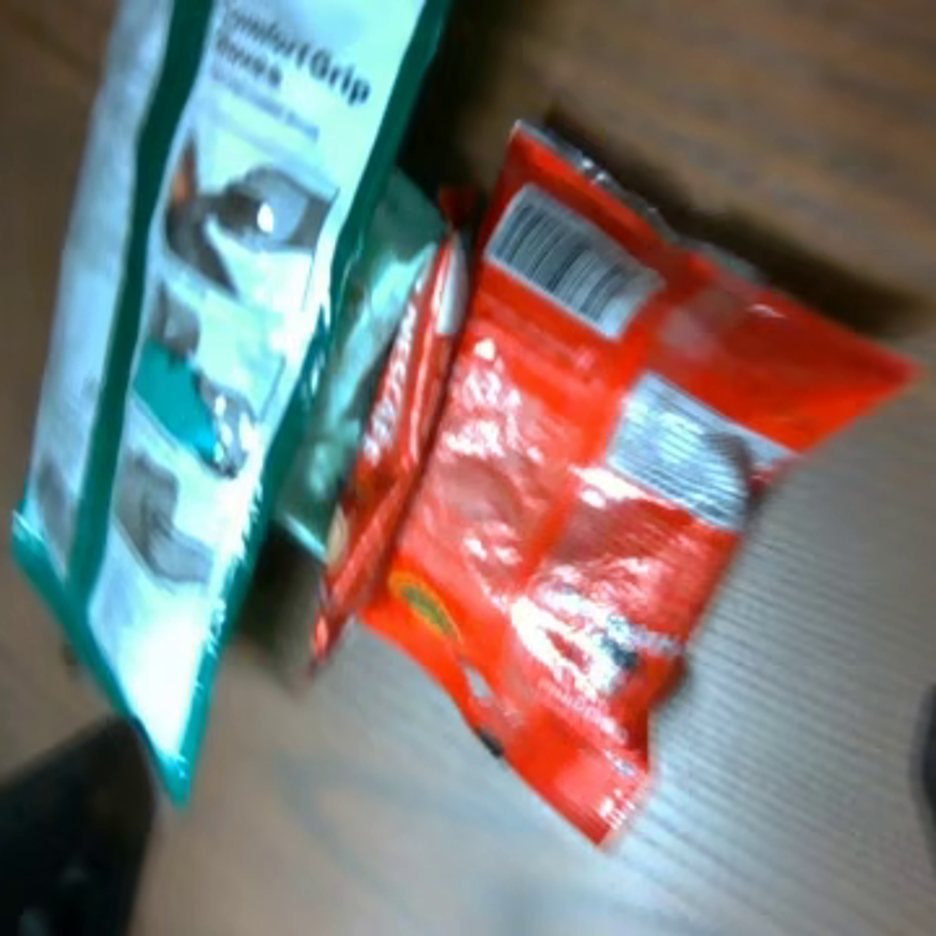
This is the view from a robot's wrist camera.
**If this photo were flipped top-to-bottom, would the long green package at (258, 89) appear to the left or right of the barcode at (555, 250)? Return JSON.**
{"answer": "left"}

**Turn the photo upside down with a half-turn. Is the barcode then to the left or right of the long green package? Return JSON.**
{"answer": "left"}

